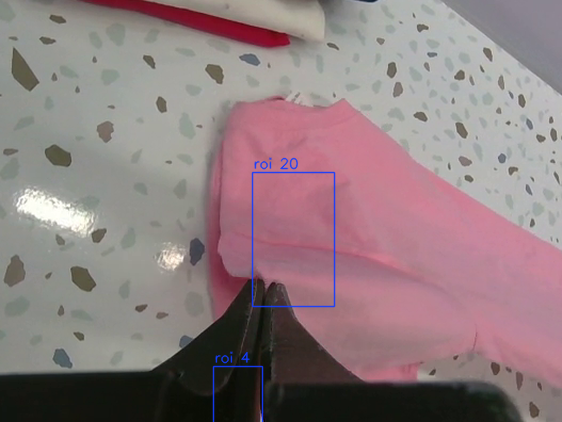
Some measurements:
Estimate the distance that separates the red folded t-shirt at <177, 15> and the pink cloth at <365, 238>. 247 millimetres
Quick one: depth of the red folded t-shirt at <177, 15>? 352 millimetres
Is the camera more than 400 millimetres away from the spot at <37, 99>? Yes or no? no
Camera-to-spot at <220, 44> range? 377 millimetres
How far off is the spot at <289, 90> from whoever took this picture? 398 millimetres
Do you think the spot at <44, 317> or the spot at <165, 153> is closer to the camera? the spot at <44, 317>
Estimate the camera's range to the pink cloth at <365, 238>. 355 millimetres
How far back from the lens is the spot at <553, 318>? 430 millimetres
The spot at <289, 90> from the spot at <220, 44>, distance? 75 millimetres
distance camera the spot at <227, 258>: 310 millimetres
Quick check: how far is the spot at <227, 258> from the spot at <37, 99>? 182 millimetres
